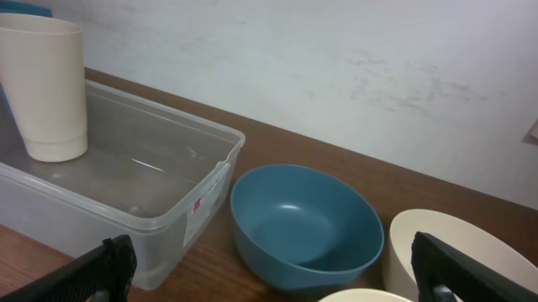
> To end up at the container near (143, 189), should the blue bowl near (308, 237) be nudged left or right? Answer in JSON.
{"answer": "left"}
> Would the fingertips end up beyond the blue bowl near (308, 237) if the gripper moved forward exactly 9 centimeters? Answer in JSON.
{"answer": false}
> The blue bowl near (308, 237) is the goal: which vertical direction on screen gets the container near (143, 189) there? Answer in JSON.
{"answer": "down"}
